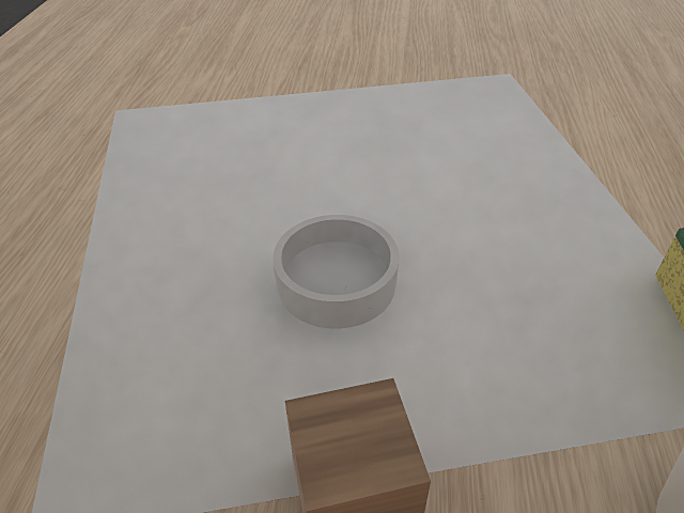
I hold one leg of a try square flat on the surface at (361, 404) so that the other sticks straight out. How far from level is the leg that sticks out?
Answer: Approximately 90 degrees
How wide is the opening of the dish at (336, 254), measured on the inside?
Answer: Approximately 6.2 cm
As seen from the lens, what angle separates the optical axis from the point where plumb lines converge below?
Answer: Approximately 47 degrees
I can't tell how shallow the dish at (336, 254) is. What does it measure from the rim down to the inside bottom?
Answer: Approximately 1.7 cm
